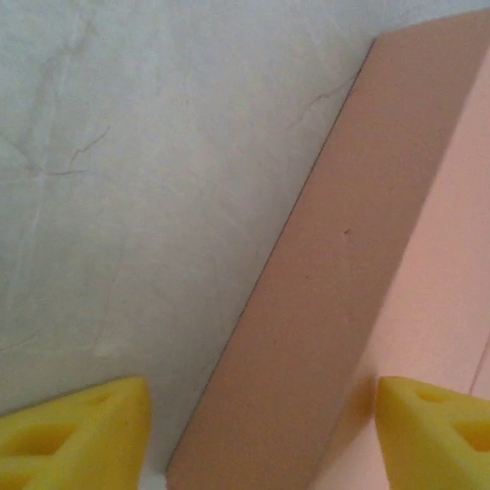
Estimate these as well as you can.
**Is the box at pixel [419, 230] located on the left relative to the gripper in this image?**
Nope

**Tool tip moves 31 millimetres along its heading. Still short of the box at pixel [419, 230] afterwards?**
Nope

